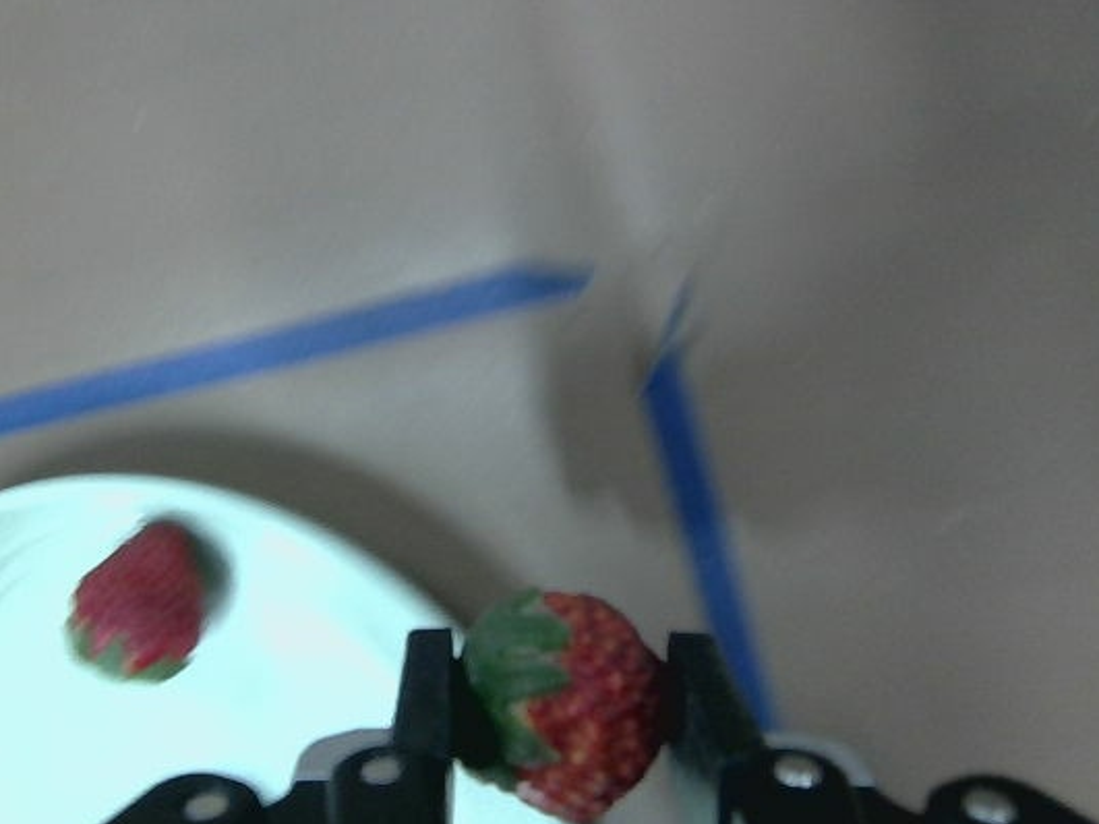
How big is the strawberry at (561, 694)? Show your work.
Real size ~ 3.3 cm
Endpoints: (561, 593), (561, 818)
Apparent size = 818 - 593 = 225 px
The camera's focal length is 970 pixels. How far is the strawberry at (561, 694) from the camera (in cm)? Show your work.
Distance from the camera = focal length * real size / apparent size = 970 * 3.3 / 225 = 14.2 cm
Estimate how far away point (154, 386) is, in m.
0.24
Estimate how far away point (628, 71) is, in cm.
20.0
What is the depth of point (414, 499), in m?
0.23
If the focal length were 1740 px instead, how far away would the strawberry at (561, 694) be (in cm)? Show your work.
Distance from the camera = focal length * real size / apparent size = 1740 * 3.3 / 225 = 25.5 cm
